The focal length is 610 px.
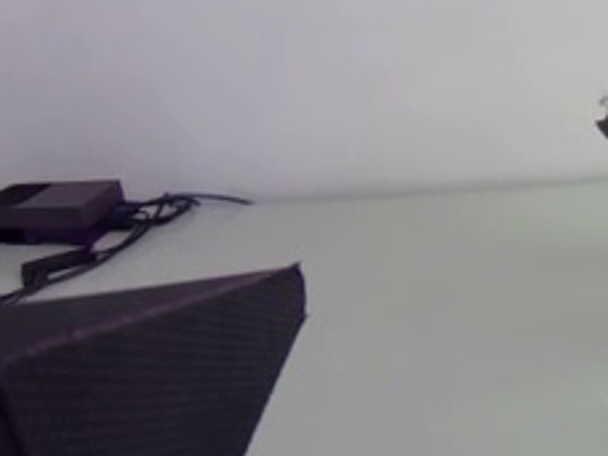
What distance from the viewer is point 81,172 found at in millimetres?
963

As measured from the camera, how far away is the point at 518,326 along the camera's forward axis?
47.3 cm

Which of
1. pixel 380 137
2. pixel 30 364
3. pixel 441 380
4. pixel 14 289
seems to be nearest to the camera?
pixel 30 364

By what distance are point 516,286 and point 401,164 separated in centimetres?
31.8

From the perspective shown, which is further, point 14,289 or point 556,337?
point 14,289

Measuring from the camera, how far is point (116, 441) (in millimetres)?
66

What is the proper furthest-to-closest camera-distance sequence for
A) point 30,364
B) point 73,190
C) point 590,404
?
1. point 73,190
2. point 590,404
3. point 30,364

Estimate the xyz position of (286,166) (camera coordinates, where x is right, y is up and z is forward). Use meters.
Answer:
(-0.025, 0.085, 0.856)

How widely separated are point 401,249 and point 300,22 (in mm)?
334

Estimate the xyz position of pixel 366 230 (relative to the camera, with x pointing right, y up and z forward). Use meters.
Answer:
(0.074, -0.003, 0.721)

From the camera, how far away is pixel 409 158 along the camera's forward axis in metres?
0.80

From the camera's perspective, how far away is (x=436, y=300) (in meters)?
0.54

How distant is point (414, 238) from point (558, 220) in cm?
16.7

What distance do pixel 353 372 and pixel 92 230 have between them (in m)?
0.49

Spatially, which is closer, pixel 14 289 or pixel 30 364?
pixel 30 364

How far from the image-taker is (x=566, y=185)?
73.8 centimetres

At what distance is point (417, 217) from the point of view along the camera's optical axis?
2.383 feet

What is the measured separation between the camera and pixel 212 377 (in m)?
0.08

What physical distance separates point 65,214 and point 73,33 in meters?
0.28

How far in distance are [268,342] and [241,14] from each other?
75.6cm

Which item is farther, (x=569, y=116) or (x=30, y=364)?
(x=569, y=116)

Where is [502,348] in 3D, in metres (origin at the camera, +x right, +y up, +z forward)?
(0.151, -0.098, 0.452)

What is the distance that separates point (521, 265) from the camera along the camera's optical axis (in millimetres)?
568
